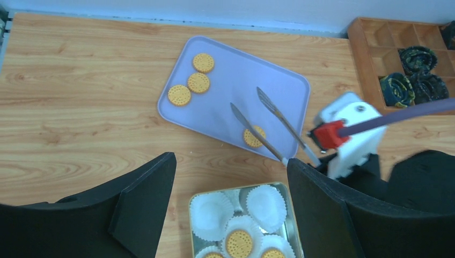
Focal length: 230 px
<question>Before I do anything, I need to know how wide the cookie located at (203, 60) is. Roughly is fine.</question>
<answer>5 centimetres</answer>
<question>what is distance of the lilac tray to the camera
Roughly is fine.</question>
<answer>54 centimetres</answer>
